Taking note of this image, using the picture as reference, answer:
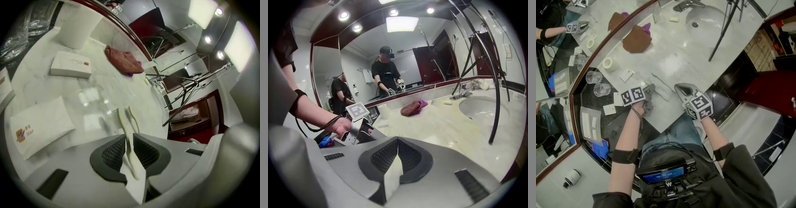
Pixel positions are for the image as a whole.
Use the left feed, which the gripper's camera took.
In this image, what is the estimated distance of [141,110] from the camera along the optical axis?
0.738ft

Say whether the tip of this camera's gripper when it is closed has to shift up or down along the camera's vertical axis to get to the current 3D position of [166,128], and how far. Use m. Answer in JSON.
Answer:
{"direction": "down", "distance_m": 0.168}

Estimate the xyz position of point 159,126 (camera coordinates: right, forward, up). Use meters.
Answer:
(0.189, 0.328, -0.144)

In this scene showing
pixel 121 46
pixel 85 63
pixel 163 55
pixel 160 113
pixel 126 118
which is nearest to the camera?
pixel 85 63

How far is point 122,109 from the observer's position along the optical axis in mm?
149

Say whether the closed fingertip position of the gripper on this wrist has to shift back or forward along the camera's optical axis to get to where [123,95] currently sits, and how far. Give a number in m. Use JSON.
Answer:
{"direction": "forward", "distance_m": 0.067}

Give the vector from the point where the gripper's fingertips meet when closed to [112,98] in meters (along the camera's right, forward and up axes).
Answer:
(-0.044, 0.030, 0.064)

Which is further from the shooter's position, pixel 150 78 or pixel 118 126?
pixel 150 78

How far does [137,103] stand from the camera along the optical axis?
0.220 meters

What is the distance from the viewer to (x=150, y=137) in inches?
3.26

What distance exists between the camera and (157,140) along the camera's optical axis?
6.9cm

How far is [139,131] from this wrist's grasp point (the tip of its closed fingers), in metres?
0.061

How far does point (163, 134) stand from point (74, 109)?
43.8 centimetres

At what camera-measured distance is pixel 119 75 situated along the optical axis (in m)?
0.203

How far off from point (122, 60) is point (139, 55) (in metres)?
0.205

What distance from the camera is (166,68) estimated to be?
107.1 cm

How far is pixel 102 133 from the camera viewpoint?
0.300 feet

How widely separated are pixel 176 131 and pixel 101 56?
8.898 ft

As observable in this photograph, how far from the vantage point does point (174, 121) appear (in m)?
2.100

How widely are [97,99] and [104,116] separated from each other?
0.035m

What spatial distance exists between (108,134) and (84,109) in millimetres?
58

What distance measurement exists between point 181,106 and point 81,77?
0.552m

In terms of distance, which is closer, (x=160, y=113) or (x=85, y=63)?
(x=85, y=63)

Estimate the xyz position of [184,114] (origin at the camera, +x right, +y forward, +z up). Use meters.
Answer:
(2.136, 1.819, -0.436)

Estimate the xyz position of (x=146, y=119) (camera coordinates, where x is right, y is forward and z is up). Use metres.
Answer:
(0.068, 0.223, -0.065)

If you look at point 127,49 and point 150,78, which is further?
point 150,78

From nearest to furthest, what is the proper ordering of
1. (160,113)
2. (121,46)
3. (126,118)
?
(126,118) → (121,46) → (160,113)
